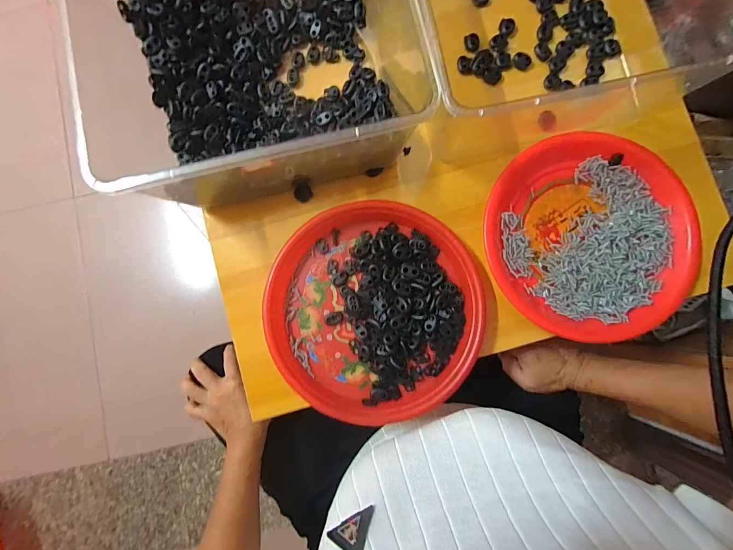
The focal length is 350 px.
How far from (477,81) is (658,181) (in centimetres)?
23.9

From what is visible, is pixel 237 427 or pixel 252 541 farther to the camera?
pixel 237 427

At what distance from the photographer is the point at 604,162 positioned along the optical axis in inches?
16.23

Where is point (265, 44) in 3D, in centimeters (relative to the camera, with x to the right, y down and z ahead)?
(-12.4, -28.1, 42.5)

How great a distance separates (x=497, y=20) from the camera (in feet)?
1.450

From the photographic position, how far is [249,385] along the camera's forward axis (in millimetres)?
399

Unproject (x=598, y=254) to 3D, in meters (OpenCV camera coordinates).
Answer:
(0.263, -0.023, 0.403)

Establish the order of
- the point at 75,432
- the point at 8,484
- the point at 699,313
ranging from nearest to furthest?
the point at 699,313
the point at 8,484
the point at 75,432

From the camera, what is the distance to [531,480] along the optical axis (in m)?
0.241

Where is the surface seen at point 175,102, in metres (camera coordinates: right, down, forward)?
(-0.217, -0.195, 0.393)

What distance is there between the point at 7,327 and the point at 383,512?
153.5 centimetres

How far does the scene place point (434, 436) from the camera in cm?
30.7

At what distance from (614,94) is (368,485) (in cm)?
51.3

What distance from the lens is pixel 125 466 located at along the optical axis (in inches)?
34.67

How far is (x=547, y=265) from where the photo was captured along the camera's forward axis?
1.334ft

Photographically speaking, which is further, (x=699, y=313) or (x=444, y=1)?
(x=699, y=313)

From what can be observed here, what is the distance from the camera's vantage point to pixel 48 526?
2.875 ft

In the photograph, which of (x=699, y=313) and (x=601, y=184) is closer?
(x=601, y=184)

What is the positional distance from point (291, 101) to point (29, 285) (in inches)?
54.47

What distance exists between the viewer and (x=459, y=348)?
398 millimetres

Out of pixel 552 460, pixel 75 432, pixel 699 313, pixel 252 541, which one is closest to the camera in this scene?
pixel 552 460

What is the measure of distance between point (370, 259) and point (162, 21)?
1.142 ft

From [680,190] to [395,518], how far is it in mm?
452
